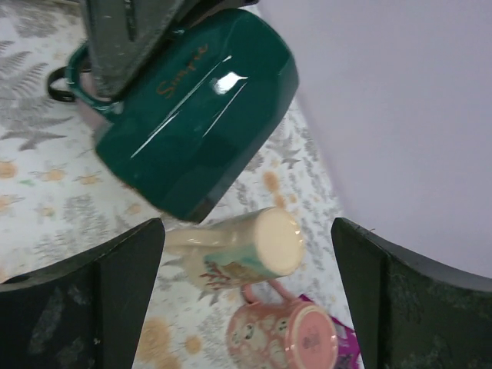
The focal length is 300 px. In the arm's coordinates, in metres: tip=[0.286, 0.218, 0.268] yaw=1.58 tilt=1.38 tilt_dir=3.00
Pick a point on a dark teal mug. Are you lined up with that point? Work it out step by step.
Dark teal mug: pixel (183, 132)
Where the gripper would land if it went straight down: (102, 286)
Offset right in the picture ≈ -0.037 m, ignoring height (the point only appears right of the landing spot because of the viewpoint)
Offset up in the picture ≈ 0.043 m
Picture right, in the arm's axes = (cos(yaw), sin(yaw)) = (cos(1.58), sin(1.58)) = (-0.009, 1.000)
Picture up, in the arm's axes = (-sin(yaw), cos(yaw)) = (-1.000, -0.009)
Move = offset right × picture right + offset up × picture up = -0.037 × (-0.009, 1.000) + 0.043 × (-1.000, -0.009) = (-0.043, -0.037) m
New position = tip + move = (0.286, 0.218) + (-0.043, -0.037) = (0.243, 0.181) m
Length of the move = √((-0.043)² + (-0.037)²) = 0.057 m
Lined up (within 0.02 m)? 0.057 ≥ 0.02, so no
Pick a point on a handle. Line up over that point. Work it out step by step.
Handle: pixel (248, 295)
Where the gripper would land if it went straight down: (102, 286)
Offset right in the picture ≈ 0.191 m
Offset up in the picture ≈ 0.003 m
Picture right, in the arm's axes = (cos(yaw), sin(yaw)) = (cos(1.58), sin(1.58)) = (-0.009, 1.000)
Picture up, in the arm's axes = (-sin(yaw), cos(yaw)) = (-1.000, -0.009)
Move = offset right × picture right + offset up × picture up = 0.191 × (-0.009, 1.000) + 0.003 × (-1.000, -0.009) = (-0.005, 0.191) m
New position = tip + move = (0.286, 0.218) + (-0.005, 0.191) = (0.281, 0.409) m
Length of the move = √((-0.005)² + 0.191²) = 0.191 m
Lined up already (within 0.02 m)? 0.191 ≥ 0.02, so no
